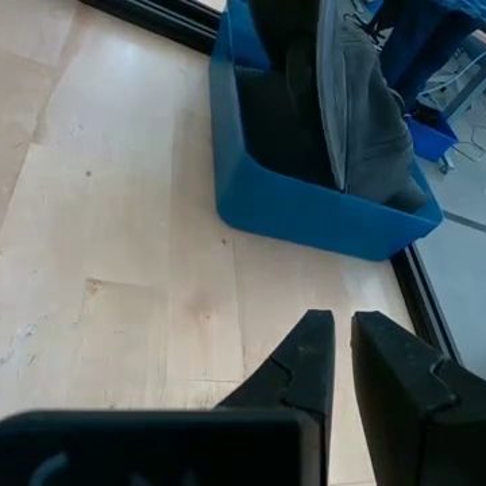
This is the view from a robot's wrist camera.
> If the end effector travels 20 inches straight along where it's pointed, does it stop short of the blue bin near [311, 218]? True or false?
False.
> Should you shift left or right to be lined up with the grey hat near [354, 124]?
I'd say right.
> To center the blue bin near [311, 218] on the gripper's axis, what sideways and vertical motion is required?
Move 2 millimeters left and 40 millimeters down.
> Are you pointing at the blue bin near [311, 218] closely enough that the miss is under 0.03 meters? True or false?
False.
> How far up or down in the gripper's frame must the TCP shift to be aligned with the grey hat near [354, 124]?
Move 24 millimeters up.
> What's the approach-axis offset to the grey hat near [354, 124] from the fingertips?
About 267 millimeters.
